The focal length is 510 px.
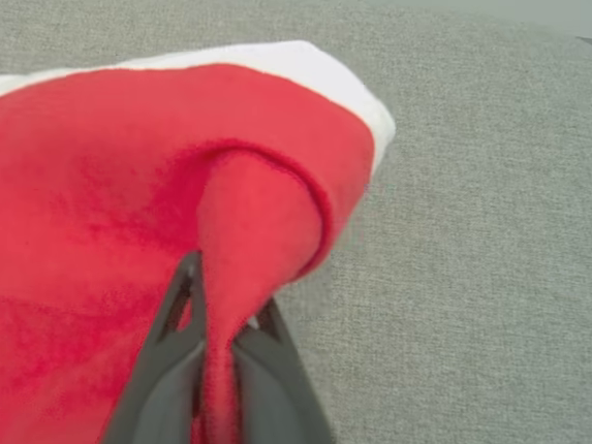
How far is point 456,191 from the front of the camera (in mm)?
249

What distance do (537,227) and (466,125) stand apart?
59 millimetres

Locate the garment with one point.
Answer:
(75, 286)

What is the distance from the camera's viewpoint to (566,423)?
21.9cm

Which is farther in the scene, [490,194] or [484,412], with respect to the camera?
[490,194]

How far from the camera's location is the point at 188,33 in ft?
0.85

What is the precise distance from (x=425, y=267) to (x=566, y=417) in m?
0.08

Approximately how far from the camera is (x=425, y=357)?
21.3 centimetres

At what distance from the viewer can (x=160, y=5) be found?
268 millimetres

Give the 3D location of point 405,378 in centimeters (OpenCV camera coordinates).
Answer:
(4.1, 6.1, 20.7)

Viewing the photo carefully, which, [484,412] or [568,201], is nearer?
[484,412]

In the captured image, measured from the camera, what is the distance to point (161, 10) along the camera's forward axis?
10.44 inches

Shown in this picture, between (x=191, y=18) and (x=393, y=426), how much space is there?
21.8cm

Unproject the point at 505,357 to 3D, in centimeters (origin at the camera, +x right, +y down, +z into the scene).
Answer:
(8.3, 5.5, 22.2)

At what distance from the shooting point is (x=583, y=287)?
24.8 cm

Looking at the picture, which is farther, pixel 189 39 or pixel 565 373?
pixel 189 39

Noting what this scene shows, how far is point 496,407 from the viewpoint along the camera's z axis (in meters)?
0.21

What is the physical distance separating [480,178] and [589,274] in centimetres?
6.3
